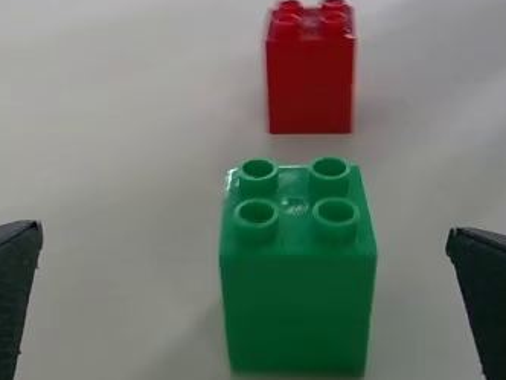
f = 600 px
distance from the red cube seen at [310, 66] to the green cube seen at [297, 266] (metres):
0.11
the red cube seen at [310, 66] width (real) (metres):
0.03
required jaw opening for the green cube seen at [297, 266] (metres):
0.03
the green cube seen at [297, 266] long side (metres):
0.05
